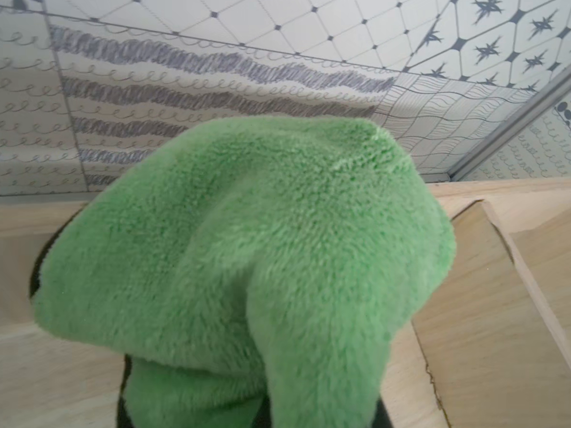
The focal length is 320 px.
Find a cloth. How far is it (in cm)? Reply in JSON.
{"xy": [250, 265], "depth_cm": 7.4}
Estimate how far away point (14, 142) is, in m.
0.377
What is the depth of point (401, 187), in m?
0.084
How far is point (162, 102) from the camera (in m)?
0.394
